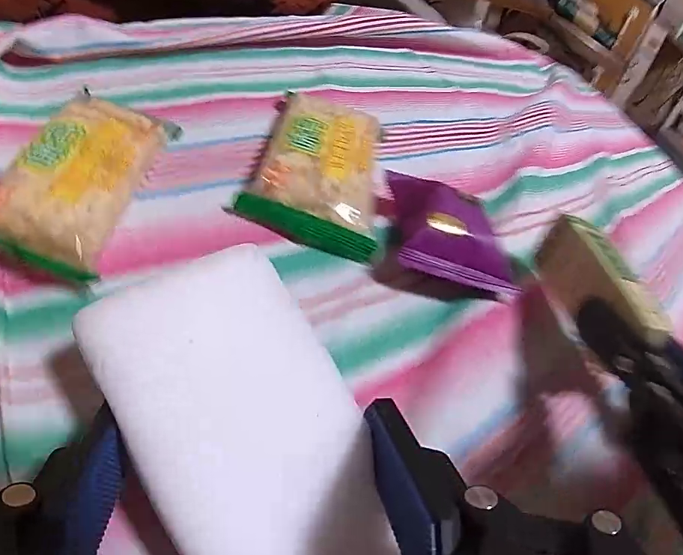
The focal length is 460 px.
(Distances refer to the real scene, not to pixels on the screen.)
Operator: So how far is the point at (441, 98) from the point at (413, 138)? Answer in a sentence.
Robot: The point at (413, 138) lies at a distance from the point at (441, 98) of about 9 centimetres.
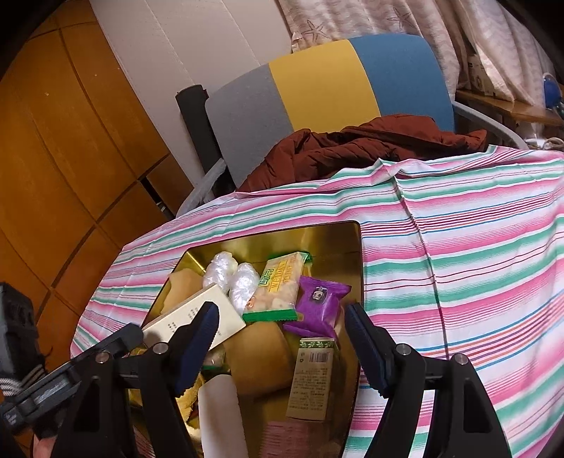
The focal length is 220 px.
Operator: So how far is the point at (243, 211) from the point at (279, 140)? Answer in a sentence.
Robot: The point at (279, 140) lies at a distance from the point at (243, 211) of about 57 centimetres.
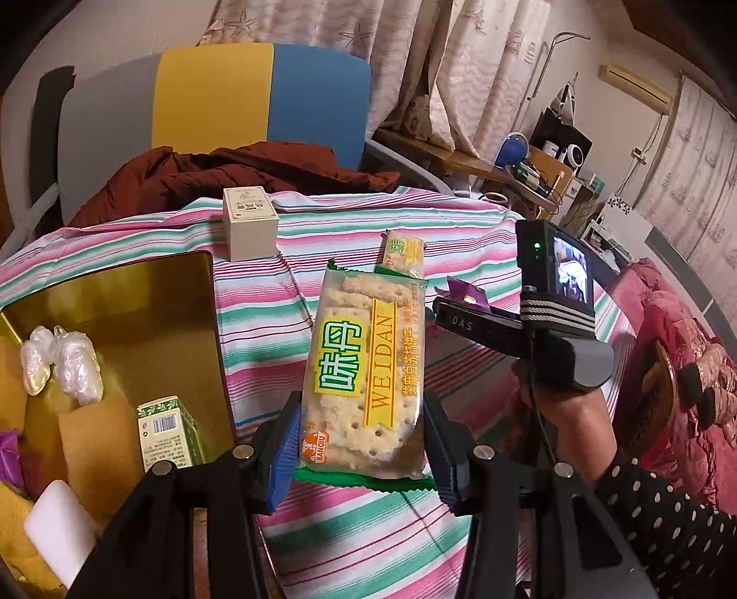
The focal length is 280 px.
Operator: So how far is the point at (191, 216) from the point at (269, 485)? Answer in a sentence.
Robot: The point at (269, 485) lies at a distance from the point at (191, 216) of about 37 centimetres.
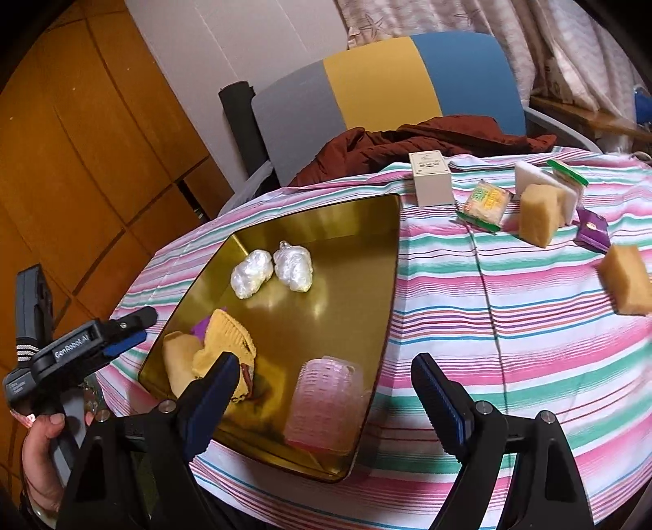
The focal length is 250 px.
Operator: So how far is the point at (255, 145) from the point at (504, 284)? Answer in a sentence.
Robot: The point at (504, 284) lies at a distance from the point at (255, 145) of about 121 centimetres.
